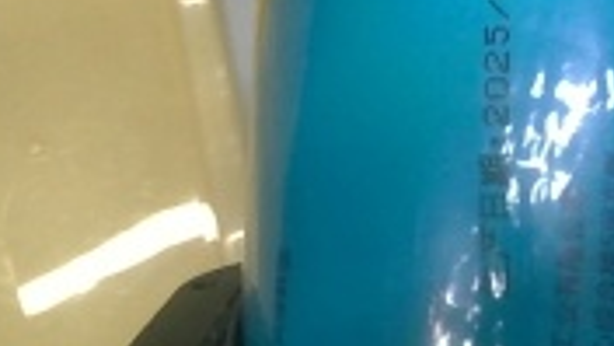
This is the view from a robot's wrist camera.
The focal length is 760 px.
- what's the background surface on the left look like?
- shiny, yellowish-beige
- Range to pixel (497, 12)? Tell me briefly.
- Somewhere near 7.2 centimeters.
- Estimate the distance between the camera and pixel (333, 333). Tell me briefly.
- Maybe 7.1 centimeters.
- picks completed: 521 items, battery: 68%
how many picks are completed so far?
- 521 items
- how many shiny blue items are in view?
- just one
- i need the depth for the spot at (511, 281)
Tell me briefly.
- Maybe 6.7 centimeters.
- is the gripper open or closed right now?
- Can't tell, only a dark piece at the bottom edge is in view.
